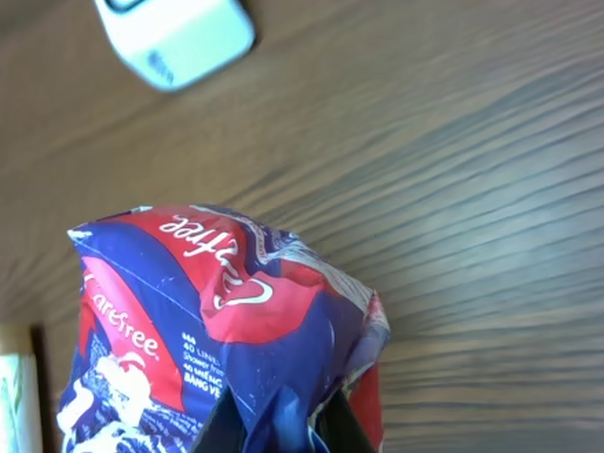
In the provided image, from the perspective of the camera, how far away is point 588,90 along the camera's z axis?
0.235 m

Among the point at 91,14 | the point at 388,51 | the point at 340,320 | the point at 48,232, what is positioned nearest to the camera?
the point at 340,320

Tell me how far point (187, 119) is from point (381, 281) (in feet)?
0.631

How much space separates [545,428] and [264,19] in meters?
0.307

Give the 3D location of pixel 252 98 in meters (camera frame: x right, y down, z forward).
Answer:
(-0.036, -0.091, 0.318)

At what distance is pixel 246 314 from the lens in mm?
87

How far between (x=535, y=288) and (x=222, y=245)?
18.3cm

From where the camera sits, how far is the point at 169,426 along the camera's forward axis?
103 millimetres

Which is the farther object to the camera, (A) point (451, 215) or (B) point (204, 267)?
(A) point (451, 215)

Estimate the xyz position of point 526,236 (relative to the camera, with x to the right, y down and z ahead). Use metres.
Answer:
(0.114, 0.005, 0.233)

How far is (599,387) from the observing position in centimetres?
20.9

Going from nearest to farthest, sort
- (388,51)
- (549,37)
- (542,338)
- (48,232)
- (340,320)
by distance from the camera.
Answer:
(340,320), (542,338), (549,37), (388,51), (48,232)

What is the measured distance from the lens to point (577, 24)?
0.799 feet

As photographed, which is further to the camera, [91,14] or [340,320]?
[91,14]

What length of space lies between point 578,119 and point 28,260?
41.7cm

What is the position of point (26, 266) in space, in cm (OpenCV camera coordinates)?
(-24.2, 3.5, 37.9)

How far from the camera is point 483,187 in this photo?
0.245m

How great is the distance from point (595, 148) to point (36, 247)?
1.350ft

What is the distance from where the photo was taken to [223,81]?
13.03 inches

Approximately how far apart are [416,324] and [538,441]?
7.7 cm

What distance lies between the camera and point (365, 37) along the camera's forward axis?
0.292 meters

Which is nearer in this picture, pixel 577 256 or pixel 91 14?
pixel 577 256

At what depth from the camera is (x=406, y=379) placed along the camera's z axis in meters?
0.241
